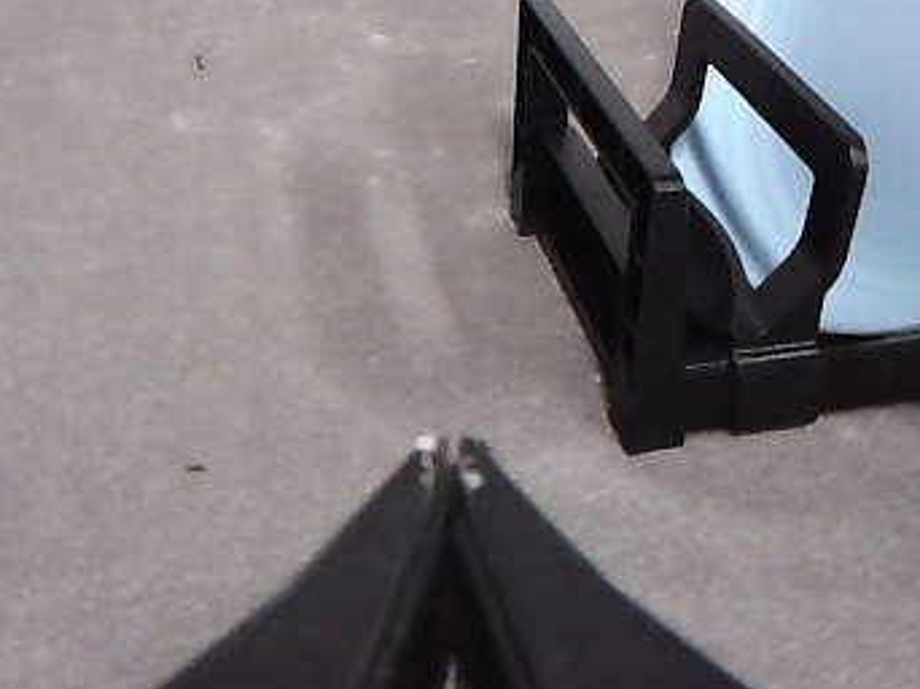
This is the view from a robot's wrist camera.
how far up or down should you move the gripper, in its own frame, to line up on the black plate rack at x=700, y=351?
down 2.6 in

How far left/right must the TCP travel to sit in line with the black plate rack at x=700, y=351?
right 2.5 in

